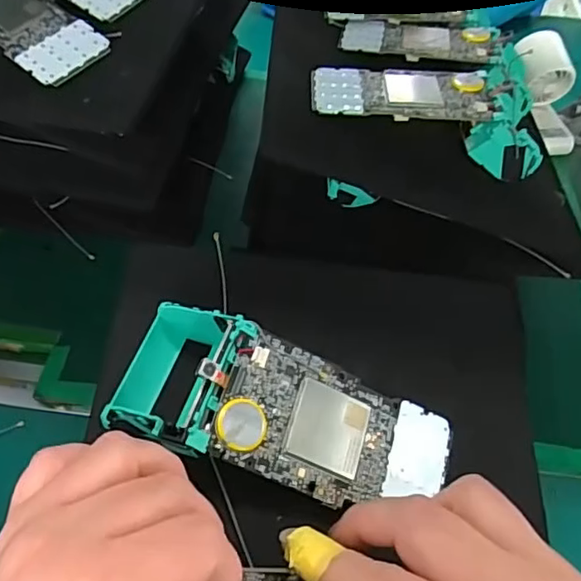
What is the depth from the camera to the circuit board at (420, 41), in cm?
50.3
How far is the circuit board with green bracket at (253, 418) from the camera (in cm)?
30.8
